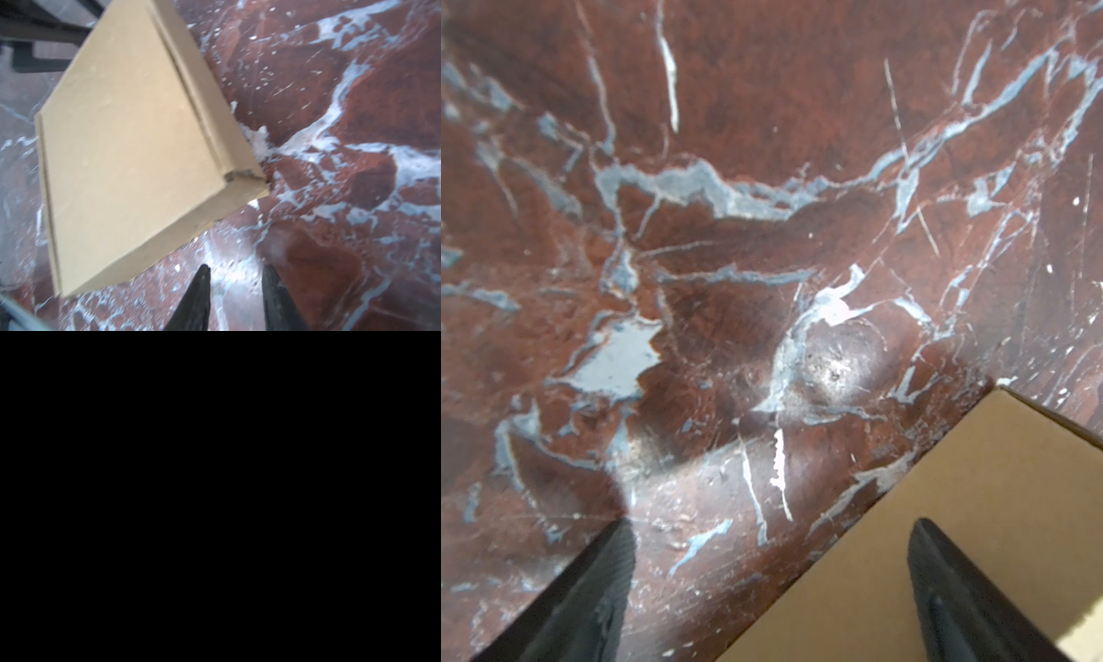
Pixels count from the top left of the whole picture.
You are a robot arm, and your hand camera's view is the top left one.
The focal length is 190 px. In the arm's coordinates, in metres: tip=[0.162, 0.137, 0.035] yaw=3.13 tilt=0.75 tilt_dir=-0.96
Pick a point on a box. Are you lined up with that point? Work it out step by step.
Box: pixel (125, 143)
Spot straight below the gripper: (253, 255)
Offset right in the picture ≈ -0.061 m
Offset up in the picture ≈ 0.065 m
Picture right, in the arm's axes = (cos(yaw), sin(yaw)) = (cos(3.13), sin(3.13)) = (-1.000, 0.012)
Picture up, in the arm's axes = (-sin(yaw), cos(yaw)) = (-0.012, -1.000)
Move = offset right × picture right + offset up × picture up = -0.061 × (-1.000, 0.012) + 0.065 × (-0.012, -1.000) = (0.060, -0.066) m
New position = tip + move = (0.162, 0.137) + (0.060, -0.066) = (0.222, 0.071) m
Length of the move = √(0.060² + (-0.066)²) = 0.089 m
Lined up (within 0.02 m)? 0.089 ≥ 0.02, so no
